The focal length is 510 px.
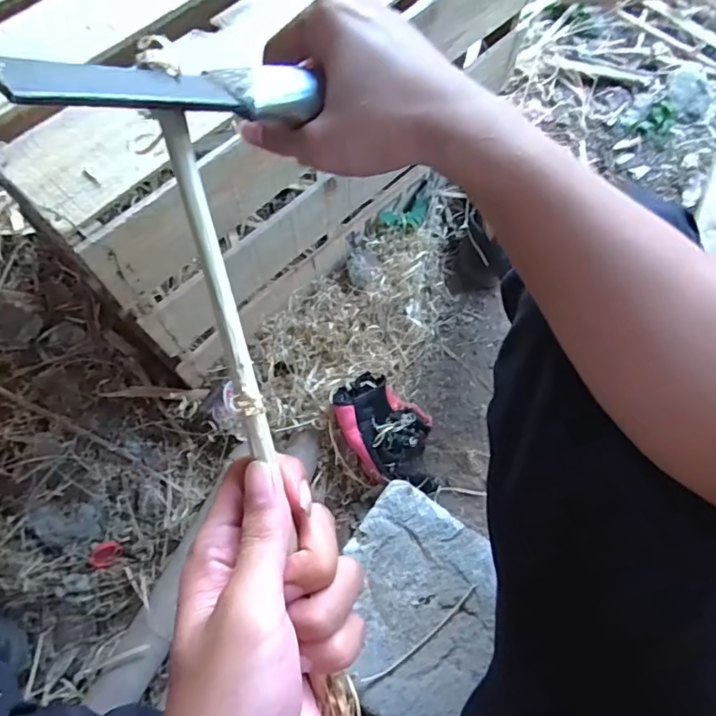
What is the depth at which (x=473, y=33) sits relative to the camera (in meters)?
0.55

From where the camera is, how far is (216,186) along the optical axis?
0.43 meters

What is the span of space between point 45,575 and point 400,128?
646 millimetres

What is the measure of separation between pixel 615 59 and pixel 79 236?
97.5 centimetres

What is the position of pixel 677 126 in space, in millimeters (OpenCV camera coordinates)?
(538, -389, 857)

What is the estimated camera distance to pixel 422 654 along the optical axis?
0.48 metres

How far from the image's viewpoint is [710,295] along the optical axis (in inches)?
9.03

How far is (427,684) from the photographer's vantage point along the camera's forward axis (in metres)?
0.47

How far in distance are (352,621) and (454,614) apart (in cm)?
32.9

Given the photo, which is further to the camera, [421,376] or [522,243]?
[421,376]

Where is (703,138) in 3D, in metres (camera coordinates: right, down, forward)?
(0.577, -0.366, 0.850)

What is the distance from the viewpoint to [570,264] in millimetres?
254

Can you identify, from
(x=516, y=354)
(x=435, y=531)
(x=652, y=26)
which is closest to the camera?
(x=516, y=354)

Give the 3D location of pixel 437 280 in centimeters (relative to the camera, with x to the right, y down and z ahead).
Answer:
(11.4, -11.1, 72.6)

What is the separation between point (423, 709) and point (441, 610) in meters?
0.08

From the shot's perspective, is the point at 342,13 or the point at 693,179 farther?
the point at 693,179

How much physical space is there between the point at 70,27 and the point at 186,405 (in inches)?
16.03

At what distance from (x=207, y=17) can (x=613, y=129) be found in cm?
70.0

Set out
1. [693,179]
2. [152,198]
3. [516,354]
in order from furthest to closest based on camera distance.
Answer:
[693,179]
[152,198]
[516,354]

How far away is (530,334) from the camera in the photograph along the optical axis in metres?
0.33

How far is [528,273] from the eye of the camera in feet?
0.89

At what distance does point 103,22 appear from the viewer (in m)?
0.43

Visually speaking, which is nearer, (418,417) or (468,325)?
(418,417)
